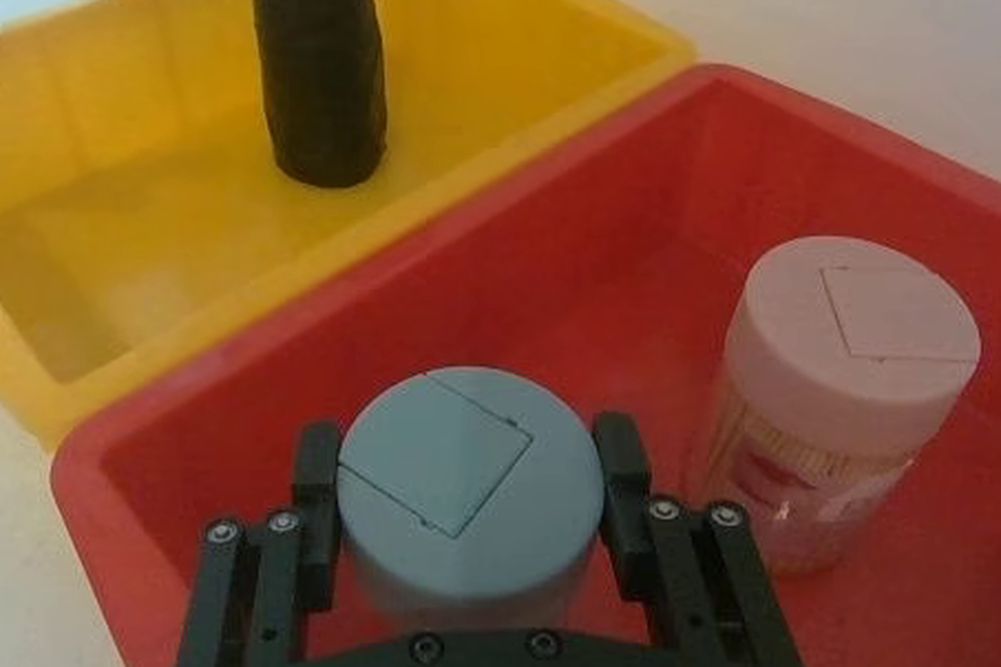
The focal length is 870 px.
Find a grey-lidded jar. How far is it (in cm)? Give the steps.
Pixel: (460, 482)
Edge pixels: (339, 501), (602, 495)
Span in the image = √((602 - 339)² + (501 - 495)²) = 263 px
Real span ≈ 4.7 cm
Distance = focal length × real span / span in the image = 870 × 4.7 / 263 = 15.5 cm
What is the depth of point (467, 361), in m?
0.260
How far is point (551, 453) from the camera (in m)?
0.162
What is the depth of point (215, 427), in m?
0.197
